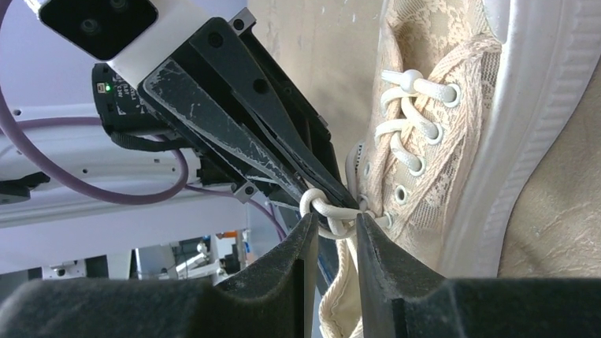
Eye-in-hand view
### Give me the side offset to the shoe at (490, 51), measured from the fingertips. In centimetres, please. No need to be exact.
right by 5

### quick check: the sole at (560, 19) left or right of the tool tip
right

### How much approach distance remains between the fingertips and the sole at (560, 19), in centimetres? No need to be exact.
3

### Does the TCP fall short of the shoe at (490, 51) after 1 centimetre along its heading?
Yes.

